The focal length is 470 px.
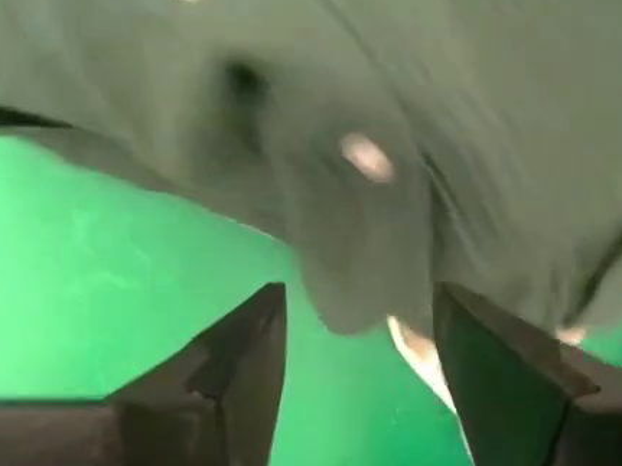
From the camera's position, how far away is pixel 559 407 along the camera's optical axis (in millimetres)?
62

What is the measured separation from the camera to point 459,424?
0.889 feet

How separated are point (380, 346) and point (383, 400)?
0.033m

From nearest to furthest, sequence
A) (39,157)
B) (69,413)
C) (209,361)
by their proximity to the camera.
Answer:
(69,413)
(209,361)
(39,157)

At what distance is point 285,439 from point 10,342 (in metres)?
0.161

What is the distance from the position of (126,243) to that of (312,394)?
133 millimetres

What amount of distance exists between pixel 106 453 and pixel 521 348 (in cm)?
6.0

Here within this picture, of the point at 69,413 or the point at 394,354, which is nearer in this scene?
the point at 69,413

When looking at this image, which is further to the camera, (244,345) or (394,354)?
(394,354)

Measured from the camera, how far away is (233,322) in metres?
0.080

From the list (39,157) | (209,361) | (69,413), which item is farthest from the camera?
(39,157)

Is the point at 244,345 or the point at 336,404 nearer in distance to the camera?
the point at 244,345

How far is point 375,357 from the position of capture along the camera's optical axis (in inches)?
10.50

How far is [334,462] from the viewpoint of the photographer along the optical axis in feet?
0.906

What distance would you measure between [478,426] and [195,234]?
0.628 ft

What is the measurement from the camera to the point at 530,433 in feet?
0.229

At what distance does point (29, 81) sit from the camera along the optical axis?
0.216 meters

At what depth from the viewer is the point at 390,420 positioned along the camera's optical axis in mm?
274

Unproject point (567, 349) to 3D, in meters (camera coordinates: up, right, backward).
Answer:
(-0.018, 0.039, -0.070)

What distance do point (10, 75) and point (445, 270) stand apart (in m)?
0.229

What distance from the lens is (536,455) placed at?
0.068m

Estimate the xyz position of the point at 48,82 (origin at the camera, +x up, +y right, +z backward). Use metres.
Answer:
(0.069, -0.121, -0.216)

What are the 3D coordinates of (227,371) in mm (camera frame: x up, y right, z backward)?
(-19, -11, -63)
